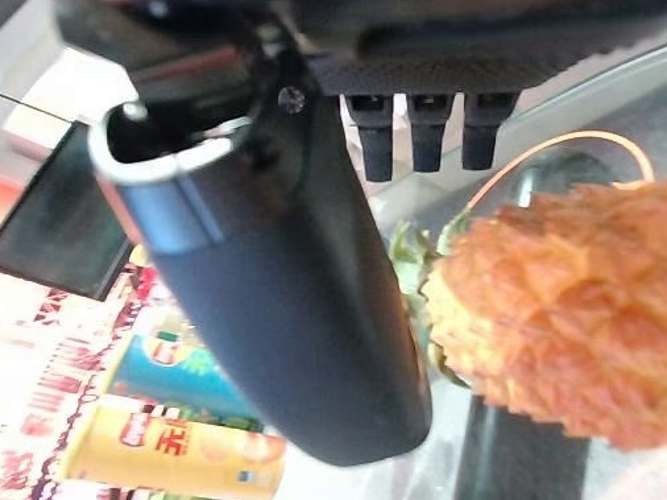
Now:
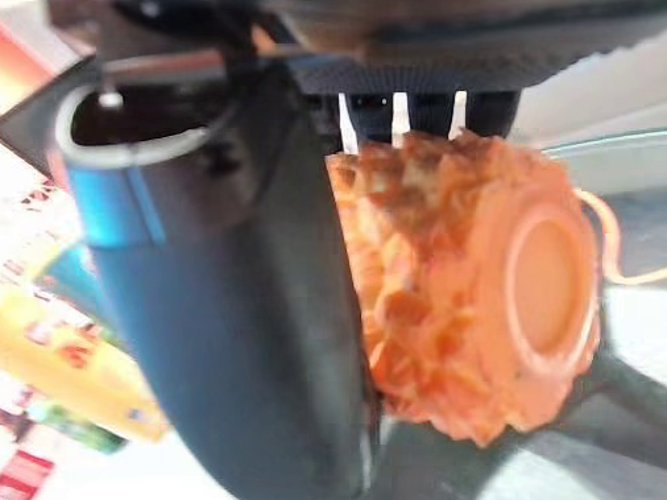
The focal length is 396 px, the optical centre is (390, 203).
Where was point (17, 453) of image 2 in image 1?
out of view
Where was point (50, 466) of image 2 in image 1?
out of view
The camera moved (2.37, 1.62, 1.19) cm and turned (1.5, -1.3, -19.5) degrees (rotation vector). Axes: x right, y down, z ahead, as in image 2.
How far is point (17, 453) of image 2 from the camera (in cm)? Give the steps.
Same point in image 1: out of view, so can't triangulate
Depth by eye ≈ 46.2 cm
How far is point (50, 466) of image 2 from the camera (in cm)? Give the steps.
Same point in image 1: out of view, so can't triangulate
Depth by eye ≈ 47.2 cm
